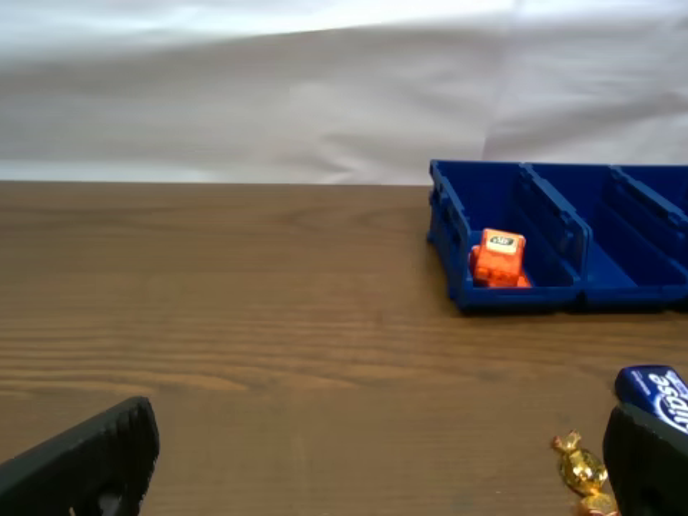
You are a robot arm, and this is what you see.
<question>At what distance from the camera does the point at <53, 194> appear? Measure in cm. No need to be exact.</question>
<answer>58</answer>
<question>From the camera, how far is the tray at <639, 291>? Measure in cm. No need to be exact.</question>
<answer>37</answer>
